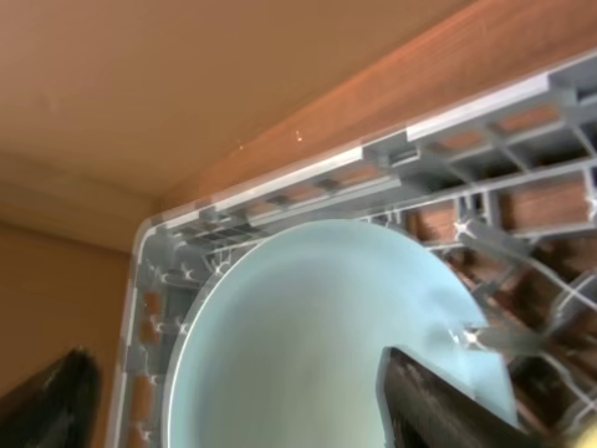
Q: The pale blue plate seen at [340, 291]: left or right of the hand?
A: For alignment with the pale blue plate, the direction of travel is right.
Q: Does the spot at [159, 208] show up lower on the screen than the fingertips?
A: No.
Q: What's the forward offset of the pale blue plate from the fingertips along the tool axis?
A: To be level with the pale blue plate, the gripper must still advance 10.6 centimeters.
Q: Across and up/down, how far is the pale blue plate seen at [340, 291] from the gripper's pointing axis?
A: The alignment correction needed for the pale blue plate seen at [340, 291] in the tool frame is 5.3 centimeters to the right and 5.3 centimeters down.
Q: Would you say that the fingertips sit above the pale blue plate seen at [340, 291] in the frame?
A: No.
